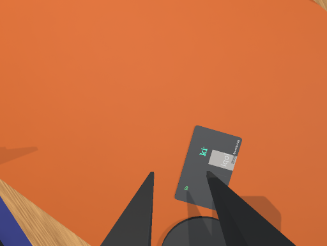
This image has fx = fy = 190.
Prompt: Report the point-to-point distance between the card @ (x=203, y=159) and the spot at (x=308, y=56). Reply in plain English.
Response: They're about 159 millimetres apart.

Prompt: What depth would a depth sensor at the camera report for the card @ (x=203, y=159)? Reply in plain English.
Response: Looks like 206 millimetres.

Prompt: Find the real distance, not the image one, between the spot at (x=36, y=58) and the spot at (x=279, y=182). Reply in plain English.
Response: ~299 millimetres

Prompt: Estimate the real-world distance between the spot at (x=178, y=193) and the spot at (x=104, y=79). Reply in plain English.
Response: Around 149 millimetres, point to point.

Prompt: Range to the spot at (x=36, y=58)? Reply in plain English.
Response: 202 millimetres from the camera.

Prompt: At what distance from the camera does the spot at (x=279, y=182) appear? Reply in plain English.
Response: The spot at (x=279, y=182) sits about 209 millimetres away.

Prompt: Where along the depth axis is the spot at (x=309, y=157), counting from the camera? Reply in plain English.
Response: Somewhere near 207 millimetres.

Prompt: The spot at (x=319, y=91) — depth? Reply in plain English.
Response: 204 millimetres, roughly.

